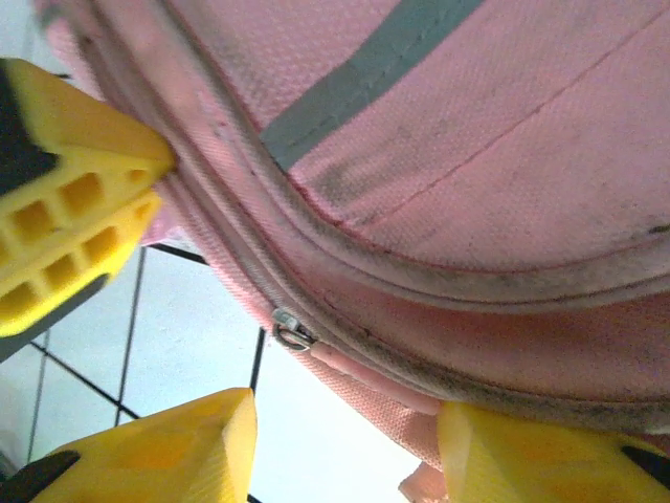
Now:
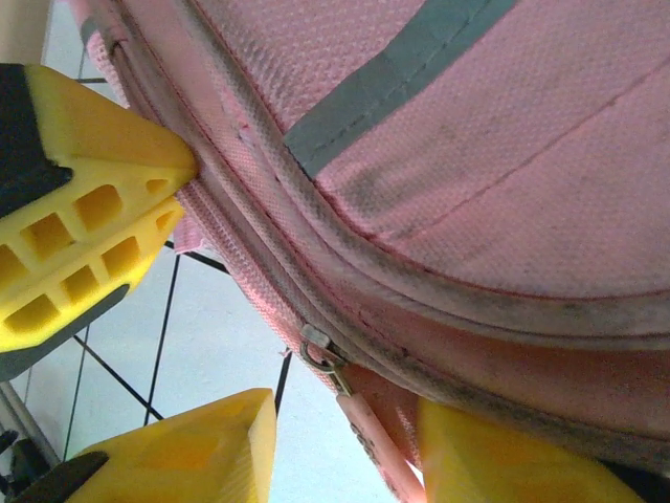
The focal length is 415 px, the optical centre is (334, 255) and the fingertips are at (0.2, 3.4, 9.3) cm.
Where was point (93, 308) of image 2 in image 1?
[73, 297]
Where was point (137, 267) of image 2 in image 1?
[116, 257]
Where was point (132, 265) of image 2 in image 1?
[112, 255]
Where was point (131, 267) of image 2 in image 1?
[111, 257]
